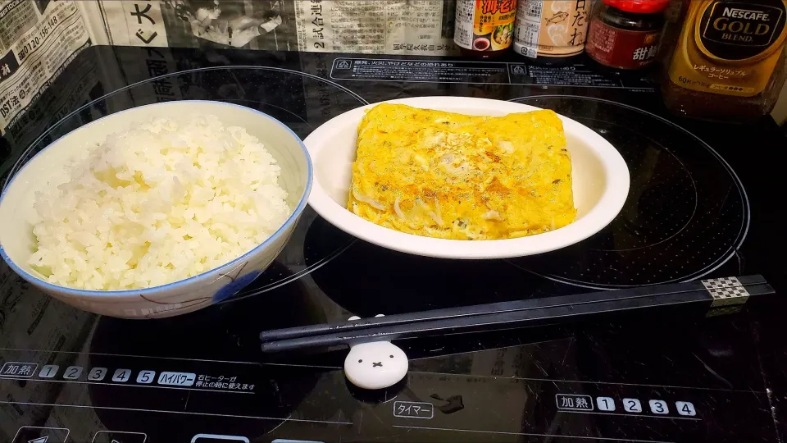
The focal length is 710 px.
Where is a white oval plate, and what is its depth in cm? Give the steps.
Pixel: (586, 180)
Edges: (316, 175), (628, 190)
Size in pixels = sqrt((628 - 316)**2 + (190 - 175)**2) = 312 px
Physical size ~ 17.9 cm
Depth = focal length * physical size / size in pixels = 710 * 17.9 / 312 = 40.7 cm
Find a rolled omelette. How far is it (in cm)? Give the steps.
Pixel: (461, 174)
Edges: (353, 166), (570, 180)
Size in pixels = sqrt((570 - 353)**2 + (180 - 166)**2) = 217 px
Physical size ~ 11.9 cm
Depth = focal length * physical size / size in pixels = 710 * 11.9 / 217 = 38.9 cm
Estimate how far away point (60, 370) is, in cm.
34.2
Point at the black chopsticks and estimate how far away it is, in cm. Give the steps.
Pixel: (502, 317)
Edges: (264, 341), (768, 288)
Size in pixels = sqrt((768 - 264)**2 + (341 - 288)**2) = 507 px
Physical size ~ 24.9 cm
Depth = focal length * physical size / size in pixels = 710 * 24.9 / 507 = 34.9 cm
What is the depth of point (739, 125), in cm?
50.6
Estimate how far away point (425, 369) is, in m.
0.342
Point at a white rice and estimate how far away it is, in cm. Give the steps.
Pixel: (159, 207)
Edges: (31, 256), (279, 170)
Size in pixels = sqrt((279 - 31)**2 + (256 - 170)**2) = 262 px
Physical size ~ 12.4 cm
Depth = focal length * physical size / size in pixels = 710 * 12.4 / 262 = 33.6 cm
